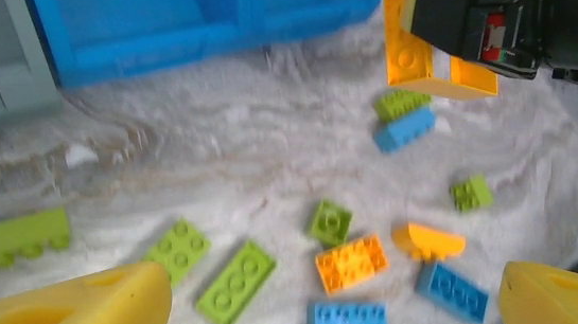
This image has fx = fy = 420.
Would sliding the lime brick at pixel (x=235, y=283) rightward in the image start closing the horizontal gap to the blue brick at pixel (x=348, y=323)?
Yes.

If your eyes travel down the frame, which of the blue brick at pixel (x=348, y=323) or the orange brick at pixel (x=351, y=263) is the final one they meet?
The blue brick.

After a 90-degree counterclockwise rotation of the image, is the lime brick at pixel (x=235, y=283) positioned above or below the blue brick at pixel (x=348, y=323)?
Below.

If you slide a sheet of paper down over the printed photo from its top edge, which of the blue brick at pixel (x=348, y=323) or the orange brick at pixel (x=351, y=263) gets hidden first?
The orange brick.

